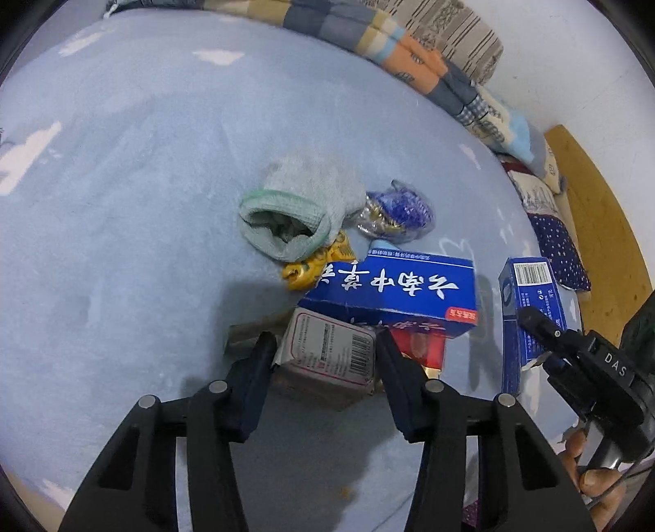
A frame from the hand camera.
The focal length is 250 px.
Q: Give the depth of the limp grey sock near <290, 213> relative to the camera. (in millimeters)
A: 120
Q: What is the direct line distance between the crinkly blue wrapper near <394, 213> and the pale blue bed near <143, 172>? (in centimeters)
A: 19.4
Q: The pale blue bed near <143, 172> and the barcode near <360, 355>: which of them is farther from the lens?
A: pale blue bed
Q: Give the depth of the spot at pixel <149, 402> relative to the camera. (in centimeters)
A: 6.0
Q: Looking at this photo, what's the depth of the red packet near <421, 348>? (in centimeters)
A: 14.9
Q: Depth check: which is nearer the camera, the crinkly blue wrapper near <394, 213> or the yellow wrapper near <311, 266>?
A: yellow wrapper
